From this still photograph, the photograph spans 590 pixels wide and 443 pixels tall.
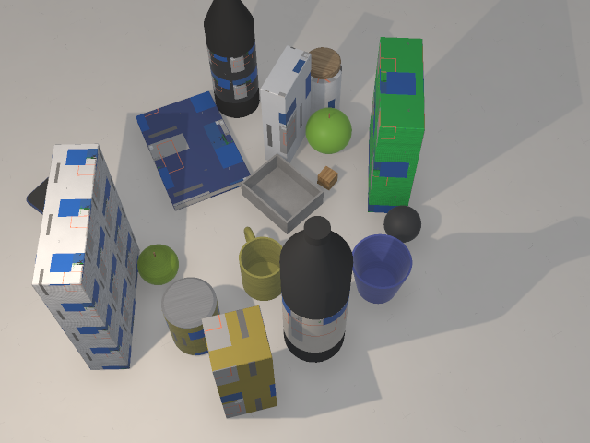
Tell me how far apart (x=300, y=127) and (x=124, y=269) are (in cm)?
37.1

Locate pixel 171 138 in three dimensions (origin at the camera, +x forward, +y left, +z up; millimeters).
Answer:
(1295, 204, 136)

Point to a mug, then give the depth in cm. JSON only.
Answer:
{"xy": [260, 263], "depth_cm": 119.1}

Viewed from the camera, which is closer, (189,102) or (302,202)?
(302,202)

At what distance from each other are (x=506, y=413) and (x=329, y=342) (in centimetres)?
26.3

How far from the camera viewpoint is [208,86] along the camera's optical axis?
1.368 meters

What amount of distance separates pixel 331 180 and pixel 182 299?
1.084 feet

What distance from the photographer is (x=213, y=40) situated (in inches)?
46.45

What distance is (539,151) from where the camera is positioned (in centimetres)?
129.3

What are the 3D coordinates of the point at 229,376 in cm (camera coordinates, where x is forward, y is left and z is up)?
(93.6, 7.8, -18.4)

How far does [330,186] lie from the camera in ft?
4.116

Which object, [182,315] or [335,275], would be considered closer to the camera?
[335,275]

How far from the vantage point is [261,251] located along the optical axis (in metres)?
1.163

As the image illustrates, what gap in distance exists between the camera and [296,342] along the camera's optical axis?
107.2cm

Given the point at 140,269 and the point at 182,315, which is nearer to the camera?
the point at 182,315

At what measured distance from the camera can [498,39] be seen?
4.646 ft

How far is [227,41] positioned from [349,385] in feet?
1.747

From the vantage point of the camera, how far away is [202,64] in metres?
1.394
